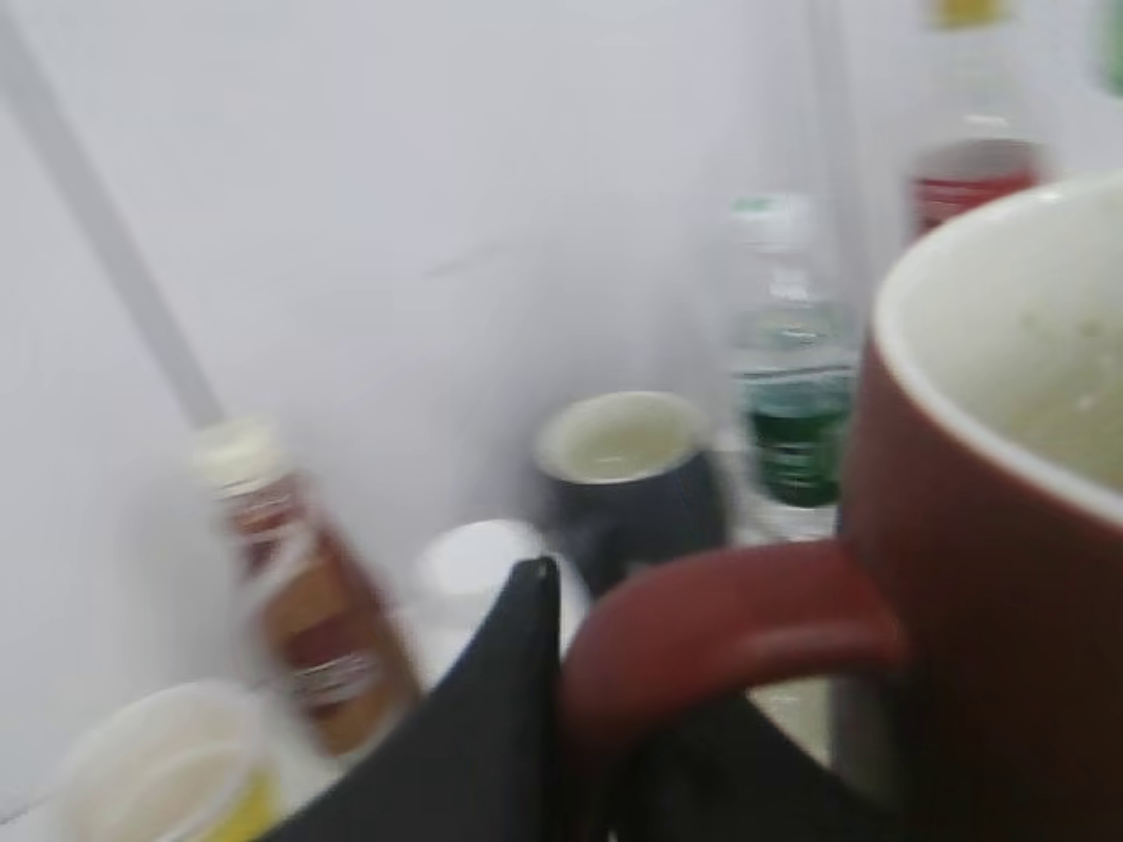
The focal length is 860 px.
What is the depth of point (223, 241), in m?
0.374
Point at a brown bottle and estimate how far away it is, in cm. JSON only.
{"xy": [318, 613], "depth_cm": 34.9}
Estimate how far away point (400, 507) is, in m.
0.459
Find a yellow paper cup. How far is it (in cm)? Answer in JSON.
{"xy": [172, 770], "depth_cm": 32.9}
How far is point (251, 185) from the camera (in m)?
0.373
